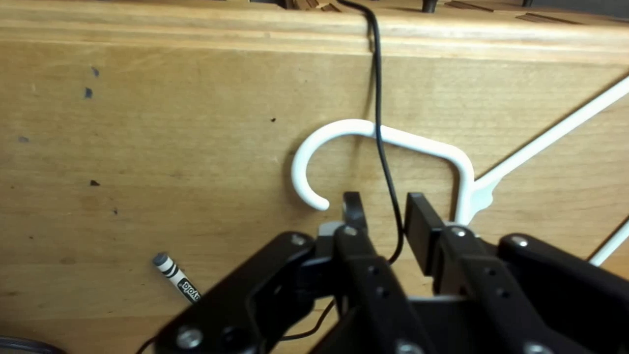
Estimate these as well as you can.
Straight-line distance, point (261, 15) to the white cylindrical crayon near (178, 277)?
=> 16.2cm.
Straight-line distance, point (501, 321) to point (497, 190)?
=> 16.4cm.
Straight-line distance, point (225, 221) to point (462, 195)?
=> 14.2cm.
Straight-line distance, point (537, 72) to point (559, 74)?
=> 1.2cm.
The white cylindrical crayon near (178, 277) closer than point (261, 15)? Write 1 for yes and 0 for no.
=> 0
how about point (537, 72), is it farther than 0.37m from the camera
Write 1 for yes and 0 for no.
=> 0
